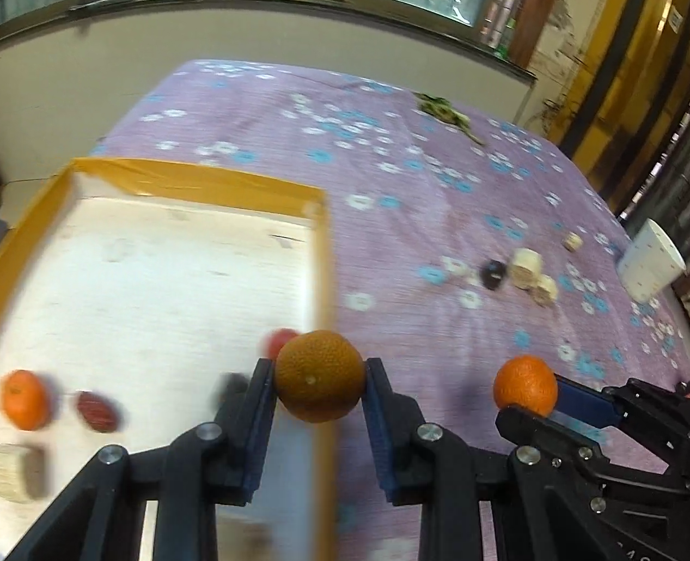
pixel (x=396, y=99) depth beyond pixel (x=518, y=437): 43cm
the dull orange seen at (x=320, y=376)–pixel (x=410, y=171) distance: 34cm
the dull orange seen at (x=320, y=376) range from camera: 10cm
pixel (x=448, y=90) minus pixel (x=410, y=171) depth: 80cm
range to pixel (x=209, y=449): 7cm
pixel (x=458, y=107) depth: 64cm
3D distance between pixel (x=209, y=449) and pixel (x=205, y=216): 23cm
